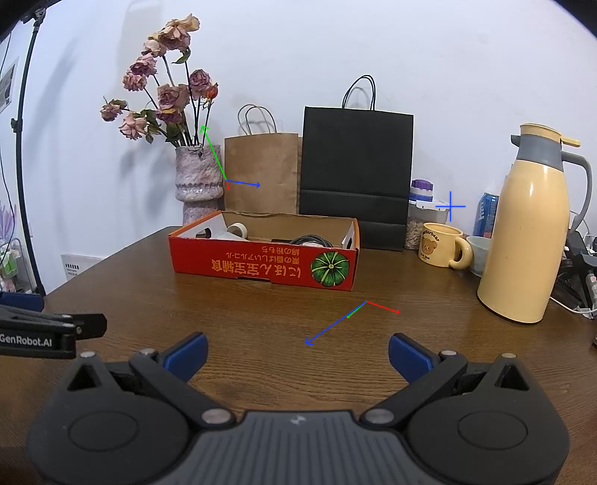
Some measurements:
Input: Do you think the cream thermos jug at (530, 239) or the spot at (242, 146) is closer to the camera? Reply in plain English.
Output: Looks like the cream thermos jug at (530, 239).
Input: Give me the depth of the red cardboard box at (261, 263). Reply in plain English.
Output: Roughly 44.0 cm.
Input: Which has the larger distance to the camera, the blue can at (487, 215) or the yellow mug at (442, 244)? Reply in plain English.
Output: The blue can is farther.
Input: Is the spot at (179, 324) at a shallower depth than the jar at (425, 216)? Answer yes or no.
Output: Yes.
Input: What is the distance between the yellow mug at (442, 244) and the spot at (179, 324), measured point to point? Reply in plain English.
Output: The distance is about 51.8 cm.
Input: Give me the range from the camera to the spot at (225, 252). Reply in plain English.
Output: 44.4 cm from the camera.
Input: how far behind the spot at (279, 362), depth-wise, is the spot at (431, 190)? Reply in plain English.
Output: The spot at (431, 190) is 30.8 cm farther back.
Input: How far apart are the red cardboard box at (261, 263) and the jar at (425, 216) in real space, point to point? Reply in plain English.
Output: It's about 41.4 cm.
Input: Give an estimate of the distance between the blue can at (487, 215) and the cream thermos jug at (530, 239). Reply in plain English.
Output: It's about 38.2 cm.
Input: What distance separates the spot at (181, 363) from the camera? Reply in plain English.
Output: That's 10.1 cm.
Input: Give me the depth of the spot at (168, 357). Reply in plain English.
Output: Its depth is about 9.2 cm.
